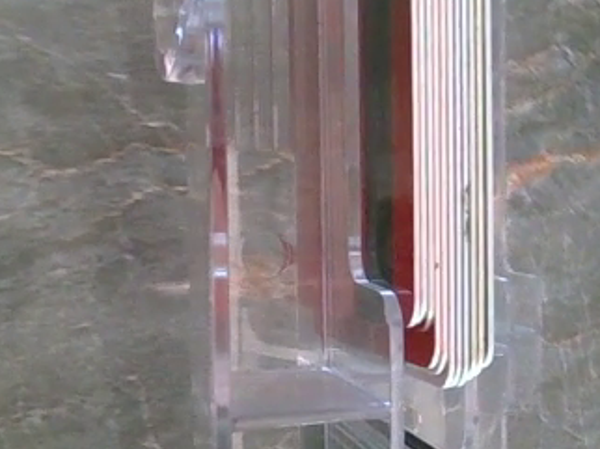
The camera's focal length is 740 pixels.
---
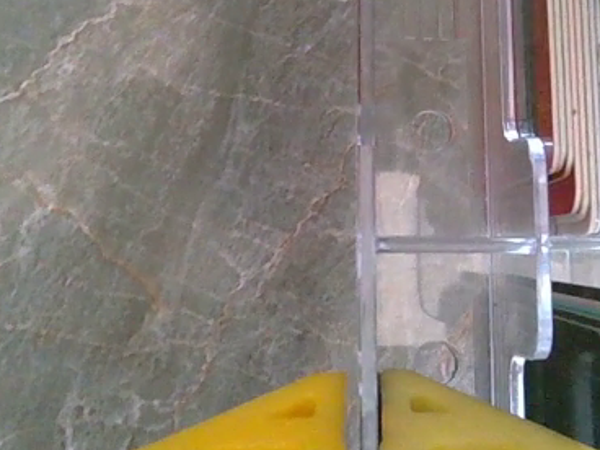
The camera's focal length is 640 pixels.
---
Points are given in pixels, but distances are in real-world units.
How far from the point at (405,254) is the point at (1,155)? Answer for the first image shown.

9.7 cm

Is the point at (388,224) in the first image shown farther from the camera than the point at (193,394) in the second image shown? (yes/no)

No

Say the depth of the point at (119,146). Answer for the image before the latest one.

16.8 cm

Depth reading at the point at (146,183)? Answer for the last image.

15.5 cm

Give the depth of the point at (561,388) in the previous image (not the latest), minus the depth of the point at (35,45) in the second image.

7.1 cm

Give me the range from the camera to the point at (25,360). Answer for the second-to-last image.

15.5 cm

